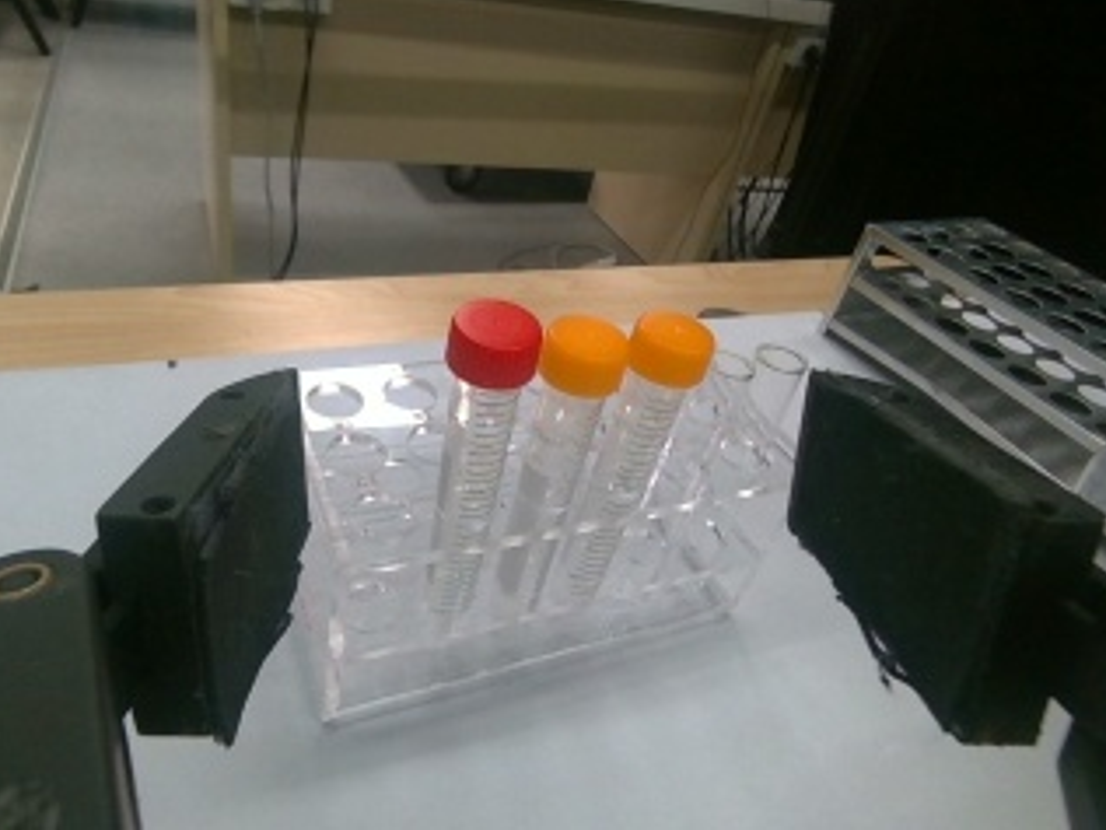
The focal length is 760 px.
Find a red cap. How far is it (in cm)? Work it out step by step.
Position in the image: (495, 334)
Endpoints: (448, 336), (537, 353)
Size in the image = sqrt((537 - 448)**2 + (353 - 336)**2) = 91 px
Real size ~ 2.0 cm
Distance = focal length * real size / size in the image = 760 * 2.0 / 91 = 16.7 cm
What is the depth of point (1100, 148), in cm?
101.6
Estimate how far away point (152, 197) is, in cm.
197.6
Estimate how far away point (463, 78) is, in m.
1.479
